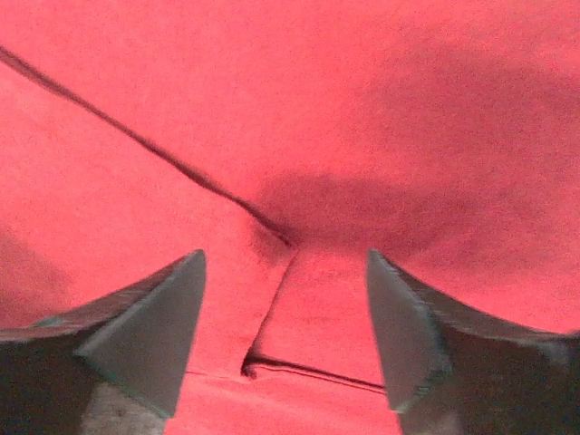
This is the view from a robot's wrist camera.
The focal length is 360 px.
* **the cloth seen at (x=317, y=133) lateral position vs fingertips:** 1.4cm to the right
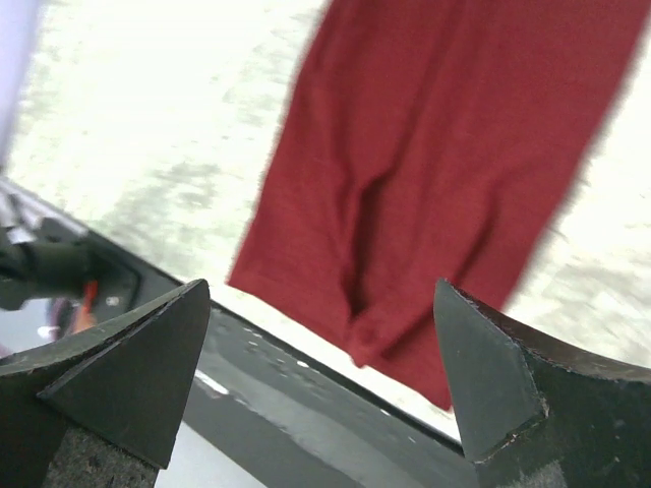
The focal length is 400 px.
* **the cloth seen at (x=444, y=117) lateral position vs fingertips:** 8.5cm to the right
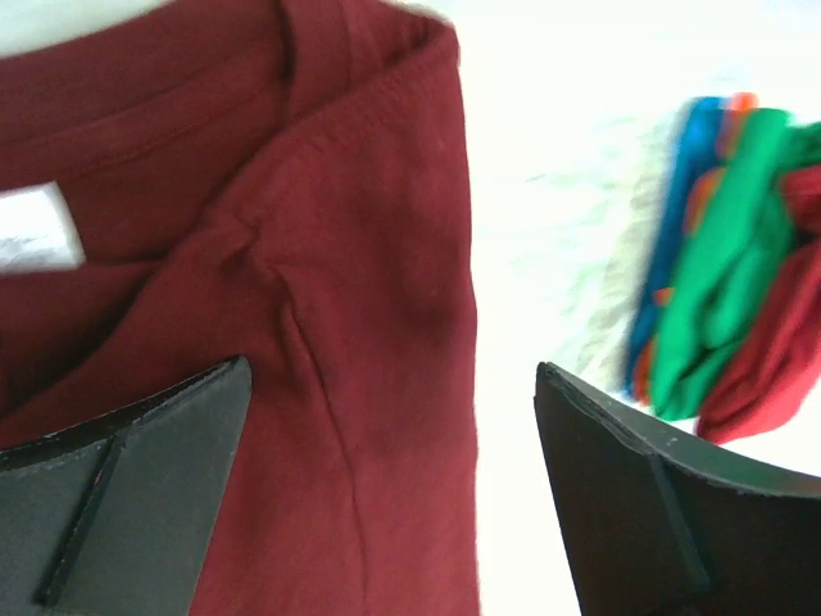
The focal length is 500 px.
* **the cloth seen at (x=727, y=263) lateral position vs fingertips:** 20.2cm to the right
